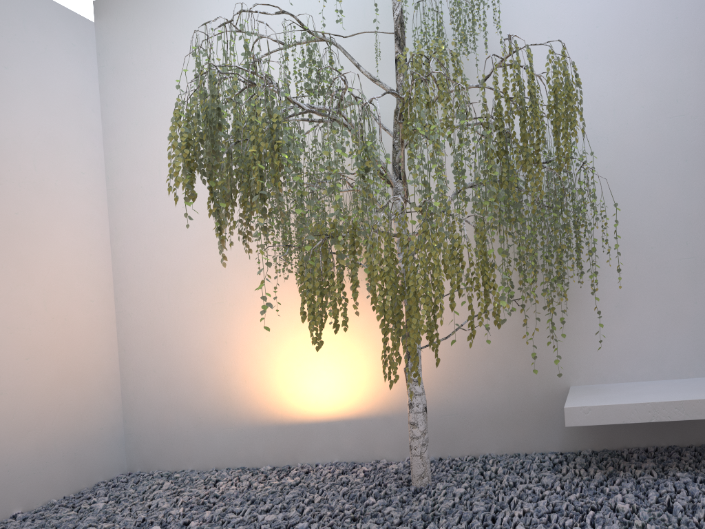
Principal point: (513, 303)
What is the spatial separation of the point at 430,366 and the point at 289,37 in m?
2.44

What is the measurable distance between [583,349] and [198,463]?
2.80 m

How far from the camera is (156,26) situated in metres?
4.06

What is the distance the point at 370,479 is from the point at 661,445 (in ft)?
5.89

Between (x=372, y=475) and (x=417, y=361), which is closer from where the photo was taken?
(x=417, y=361)

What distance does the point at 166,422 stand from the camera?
4095mm

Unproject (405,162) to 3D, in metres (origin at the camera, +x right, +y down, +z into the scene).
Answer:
(-0.74, -0.93, 3.82)

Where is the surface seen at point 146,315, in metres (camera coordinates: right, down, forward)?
(-2.61, 0.09, 4.10)

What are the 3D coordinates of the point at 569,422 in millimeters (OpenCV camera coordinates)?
(290, 617, 3004)

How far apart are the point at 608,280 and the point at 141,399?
3368 mm

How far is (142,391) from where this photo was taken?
162 inches

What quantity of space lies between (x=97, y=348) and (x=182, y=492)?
1.26m

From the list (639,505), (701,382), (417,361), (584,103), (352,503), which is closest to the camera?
(417,361)

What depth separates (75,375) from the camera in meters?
3.79

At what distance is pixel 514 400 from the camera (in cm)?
374

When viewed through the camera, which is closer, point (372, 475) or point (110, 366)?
point (372, 475)

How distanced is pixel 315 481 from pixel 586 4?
3.37 meters

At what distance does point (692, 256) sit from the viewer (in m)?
3.56

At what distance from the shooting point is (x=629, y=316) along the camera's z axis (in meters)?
3.62

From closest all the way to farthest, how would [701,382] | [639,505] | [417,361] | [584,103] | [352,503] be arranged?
[417,361]
[639,505]
[352,503]
[701,382]
[584,103]

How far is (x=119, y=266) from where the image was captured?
4.13m

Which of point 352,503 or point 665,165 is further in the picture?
point 665,165

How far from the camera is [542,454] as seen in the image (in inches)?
146
